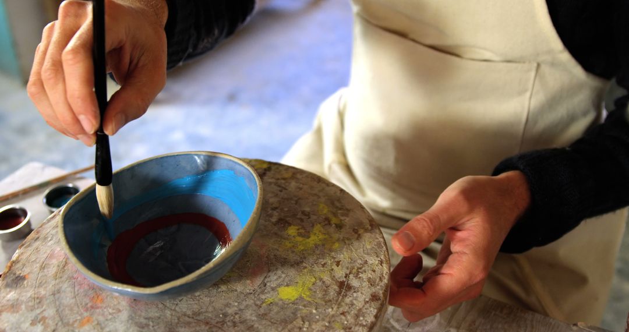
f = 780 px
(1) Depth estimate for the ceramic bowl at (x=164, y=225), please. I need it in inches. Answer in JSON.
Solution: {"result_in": 23.4}
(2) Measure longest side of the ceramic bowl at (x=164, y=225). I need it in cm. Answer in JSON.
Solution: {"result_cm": 15.0}
